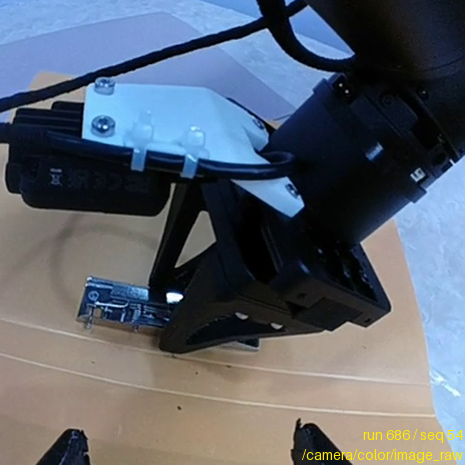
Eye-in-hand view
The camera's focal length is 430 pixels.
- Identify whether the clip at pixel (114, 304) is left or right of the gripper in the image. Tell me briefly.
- The clip at pixel (114, 304)? left.
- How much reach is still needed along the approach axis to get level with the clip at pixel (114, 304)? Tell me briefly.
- Looks like 11.6 cm.
